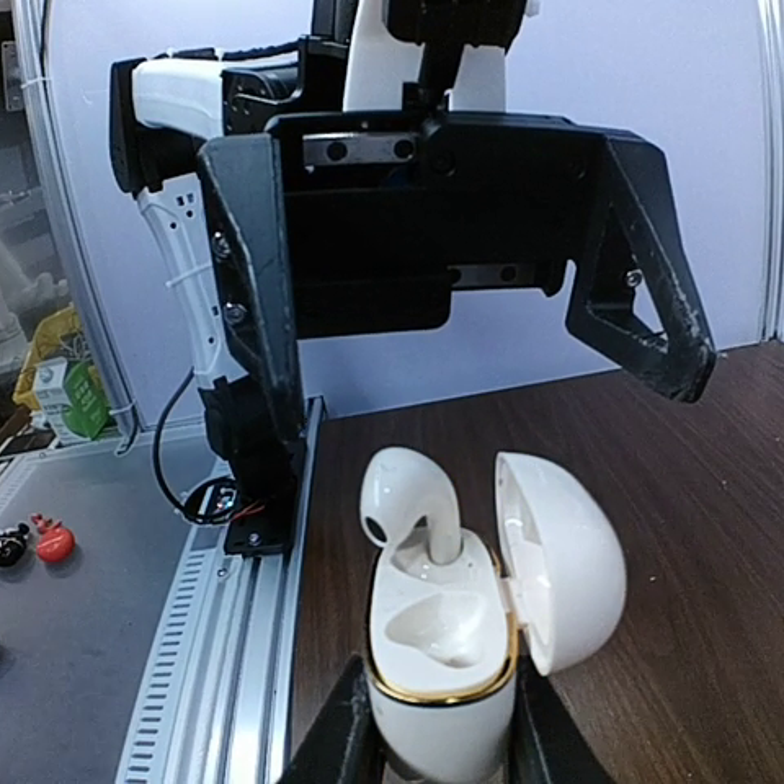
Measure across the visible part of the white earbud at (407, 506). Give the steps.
Real span ≈ 1.7 cm
Edge pixels: (361, 506), (458, 506)
Span in the image = 458 - 361 = 97 px
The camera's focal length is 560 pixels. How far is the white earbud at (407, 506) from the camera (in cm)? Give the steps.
Depth = focal length × real span / span in the image = 560 × 1.7 / 97 = 9.8 cm
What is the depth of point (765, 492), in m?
0.465
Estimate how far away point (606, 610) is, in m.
0.075
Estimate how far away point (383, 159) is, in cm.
15.1
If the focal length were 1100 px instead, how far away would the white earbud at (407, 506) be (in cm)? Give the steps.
Depth = focal length × real span / span in the image = 1100 × 1.7 / 97 = 19.3 cm
